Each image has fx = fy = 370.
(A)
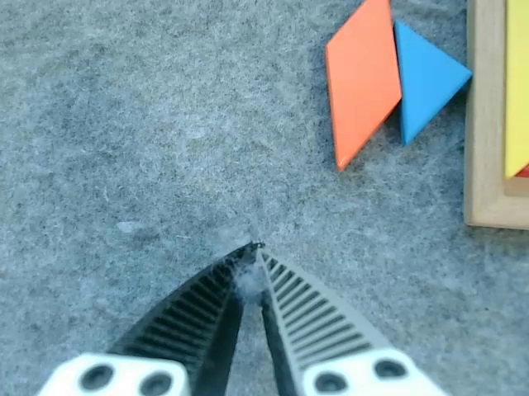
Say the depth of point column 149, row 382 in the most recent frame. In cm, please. 7.3 cm
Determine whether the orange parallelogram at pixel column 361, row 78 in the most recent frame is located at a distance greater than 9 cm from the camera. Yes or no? yes
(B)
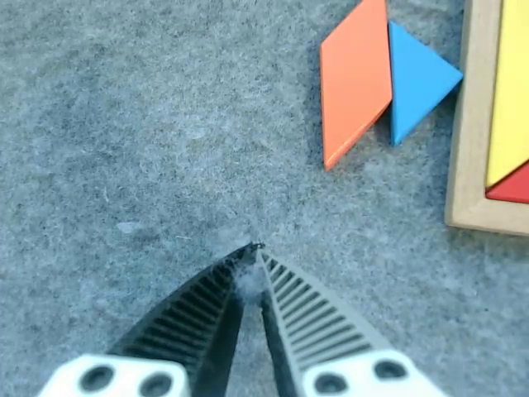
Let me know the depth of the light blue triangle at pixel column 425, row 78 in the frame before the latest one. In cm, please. 13.1 cm
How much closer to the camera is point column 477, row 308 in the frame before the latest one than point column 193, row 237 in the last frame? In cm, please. 2.0 cm
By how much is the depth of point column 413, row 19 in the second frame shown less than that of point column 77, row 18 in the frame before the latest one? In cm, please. 2.7 cm
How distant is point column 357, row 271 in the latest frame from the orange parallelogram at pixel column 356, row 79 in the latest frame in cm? 6.9 cm
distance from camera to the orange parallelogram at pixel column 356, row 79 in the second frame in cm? 13.5 cm
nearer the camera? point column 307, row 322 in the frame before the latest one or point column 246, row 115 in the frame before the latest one point column 307, row 322 in the frame before the latest one
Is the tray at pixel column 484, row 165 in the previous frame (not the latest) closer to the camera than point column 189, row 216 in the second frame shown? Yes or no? yes
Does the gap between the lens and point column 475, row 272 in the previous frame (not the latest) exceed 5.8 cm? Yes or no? yes
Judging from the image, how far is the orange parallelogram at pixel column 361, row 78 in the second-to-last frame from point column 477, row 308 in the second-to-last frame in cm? 8.8 cm
